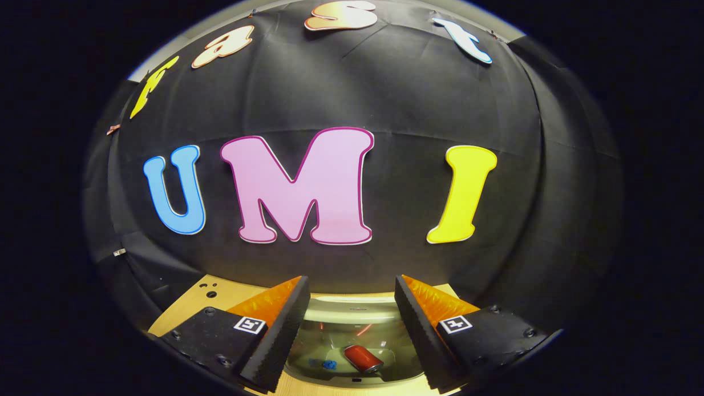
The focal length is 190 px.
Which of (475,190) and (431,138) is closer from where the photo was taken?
(431,138)

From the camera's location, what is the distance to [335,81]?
0.306m

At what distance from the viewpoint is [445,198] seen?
0.398m

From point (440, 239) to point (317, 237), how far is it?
0.326 meters

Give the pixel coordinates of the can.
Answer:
[363, 358]

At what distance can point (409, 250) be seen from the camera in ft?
1.508

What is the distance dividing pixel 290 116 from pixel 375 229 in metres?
0.346

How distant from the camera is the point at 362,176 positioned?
0.376m

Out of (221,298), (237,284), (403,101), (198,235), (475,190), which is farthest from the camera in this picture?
(237,284)

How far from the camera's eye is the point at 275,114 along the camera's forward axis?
1.068ft

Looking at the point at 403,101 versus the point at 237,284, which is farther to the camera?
the point at 237,284

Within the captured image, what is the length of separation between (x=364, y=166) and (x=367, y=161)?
0.040 ft

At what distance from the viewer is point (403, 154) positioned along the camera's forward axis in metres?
0.360

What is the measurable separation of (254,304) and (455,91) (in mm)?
517

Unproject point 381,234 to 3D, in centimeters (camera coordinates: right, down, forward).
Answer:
(7.3, 10.0, 43.4)

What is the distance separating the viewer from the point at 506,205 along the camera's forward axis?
413mm

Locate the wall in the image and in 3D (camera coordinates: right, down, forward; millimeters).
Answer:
[351,93], at (0, -239, 316)

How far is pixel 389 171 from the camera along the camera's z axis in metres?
0.373

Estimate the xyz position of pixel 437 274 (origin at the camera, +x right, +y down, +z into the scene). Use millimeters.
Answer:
(286, 287, 511)
